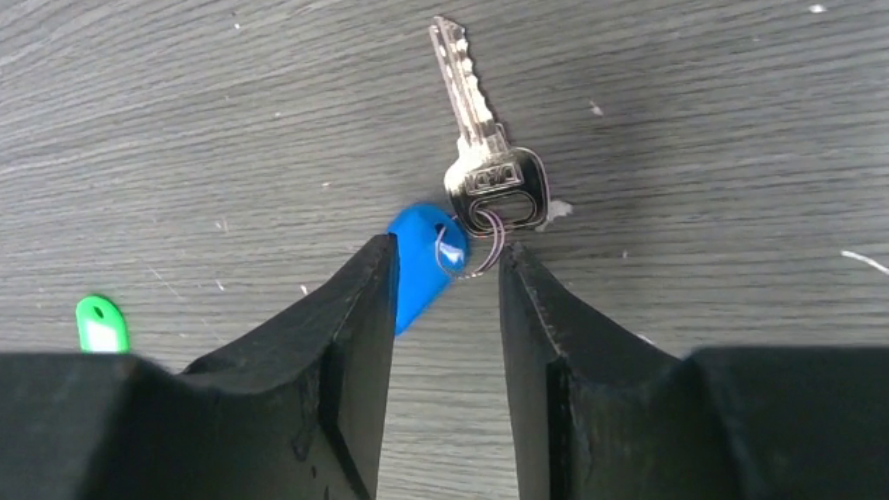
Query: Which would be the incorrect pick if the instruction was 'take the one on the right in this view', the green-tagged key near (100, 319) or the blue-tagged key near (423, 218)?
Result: the green-tagged key
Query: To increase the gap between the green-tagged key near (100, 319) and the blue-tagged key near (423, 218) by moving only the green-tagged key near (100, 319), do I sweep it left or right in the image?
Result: left
